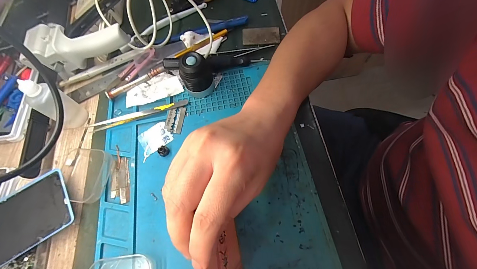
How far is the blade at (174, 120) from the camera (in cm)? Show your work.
Edges: (181, 107), (175, 133)
Real span ≈ 3.7 cm
Span in the image = √((181 - 175)² + (133 - 107)²) = 27 px
Focal length ≈ 210 px
Depth = focal length · real span / span in the image = 210 · 3.7 / 27 = 28.8 cm
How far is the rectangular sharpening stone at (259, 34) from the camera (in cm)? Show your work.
Edges: (242, 37), (280, 35)
Real span ≈ 6.2 cm
Span in the image = √((280 - 242)² + (37 - 35)²) = 38 px
Depth = focal length · real span / span in the image = 210 · 6.2 / 38 = 34.3 cm
